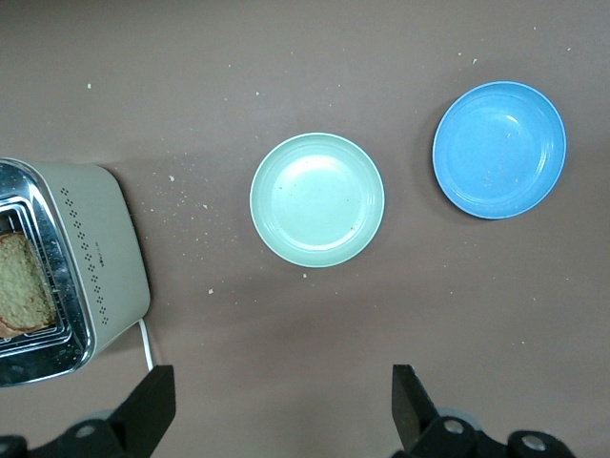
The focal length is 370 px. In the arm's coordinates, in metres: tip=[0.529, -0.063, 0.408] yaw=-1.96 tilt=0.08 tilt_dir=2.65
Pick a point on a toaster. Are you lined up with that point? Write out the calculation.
Toaster: pixel (69, 207)
Spot straight below the gripper: (303, 229)
Error right in the picture ≈ -0.263 m
Error up in the picture ≈ 0.054 m
Picture right, in the arm's axes = (cos(yaw), sin(yaw)) = (cos(-1.96), sin(-1.96)) = (-0.379, -0.925)
Picture up, in the arm's axes = (-sin(yaw), cos(yaw)) = (0.925, -0.379)
Move = error right × picture right + error up × picture up = -0.263 × (-0.379, -0.925) + 0.054 × (0.925, -0.379) = (0.150, 0.223) m
Target = tip + move = (0.529, -0.063) + (0.150, 0.223) = (0.679, 0.160) m
Distance to move = √(0.150² + 0.223²) = 0.269 m
Lined up (within 0.02 m)? 0.269 ≥ 0.02, so no
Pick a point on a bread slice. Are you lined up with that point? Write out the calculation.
Bread slice: pixel (26, 309)
Spot straight below the gripper: (303, 229)
Error right in the picture ≈ -0.291 m
Error up in the picture ≈ -0.049 m
Picture right, in the arm's axes = (cos(yaw), sin(yaw)) = (cos(-1.96), sin(-1.96)) = (-0.379, -0.925)
Picture up, in the arm's axes = (-sin(yaw), cos(yaw)) = (0.925, -0.379)
Move = error right × picture right + error up × picture up = -0.291 × (-0.379, -0.925) + (-0.049) × (0.925, -0.379) = (0.065, 0.288) m
Target = tip + move = (0.529, -0.063) + (0.065, 0.288) = (0.594, 0.225) m
Distance to move = √(0.065² + 0.288²) = 0.295 m
Lined up (within 0.02 m)? 0.295 ≥ 0.02, so no
